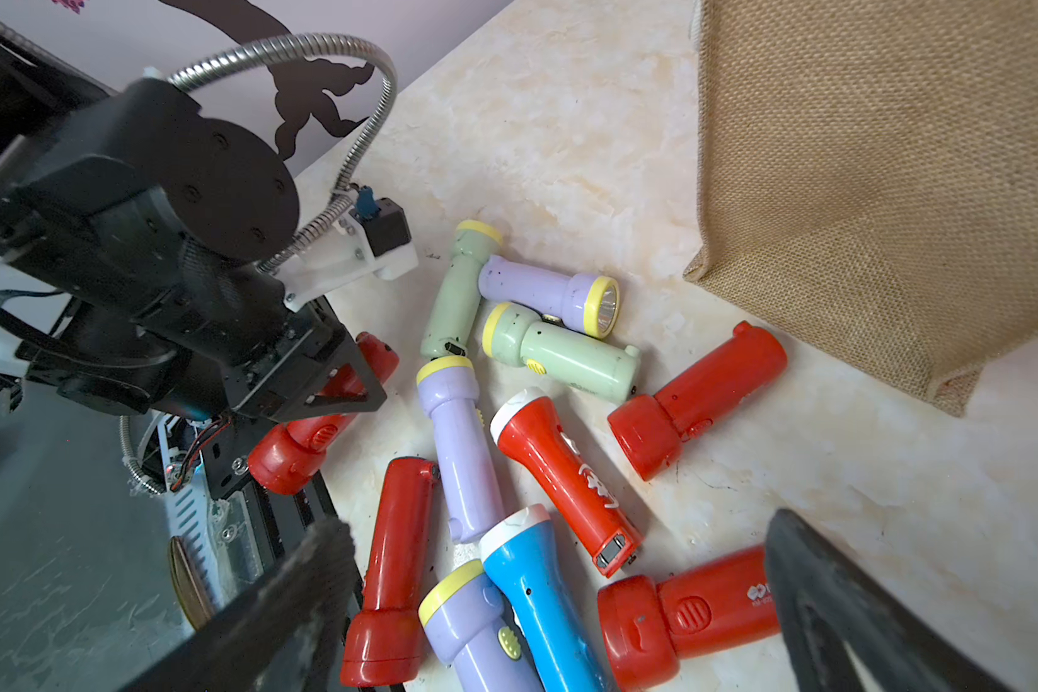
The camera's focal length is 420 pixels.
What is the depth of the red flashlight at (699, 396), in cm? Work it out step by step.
Physical span ≈ 12.1 cm
Opposite edges: (624, 450), (778, 341)
Apparent span = √((778 - 624)² + (450 - 341)²) = 189 px
Depth = focal length · physical span / apparent span = 420 · 12.1 / 189 = 26.9 cm
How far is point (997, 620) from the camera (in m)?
0.216
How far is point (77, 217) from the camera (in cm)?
17.0
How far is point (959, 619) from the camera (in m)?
0.220
